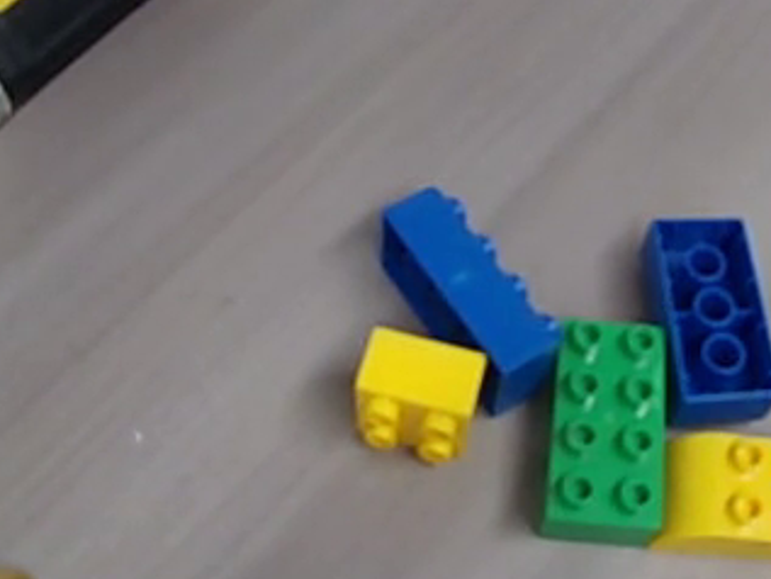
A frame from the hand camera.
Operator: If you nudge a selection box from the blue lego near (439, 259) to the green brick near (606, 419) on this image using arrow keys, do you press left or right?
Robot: right
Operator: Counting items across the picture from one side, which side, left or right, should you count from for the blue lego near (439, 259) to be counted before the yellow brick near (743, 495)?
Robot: left
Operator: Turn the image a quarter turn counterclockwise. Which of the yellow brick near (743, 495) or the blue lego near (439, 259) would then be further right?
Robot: the yellow brick
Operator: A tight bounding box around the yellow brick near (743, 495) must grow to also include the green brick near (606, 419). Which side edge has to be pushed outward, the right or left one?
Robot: left
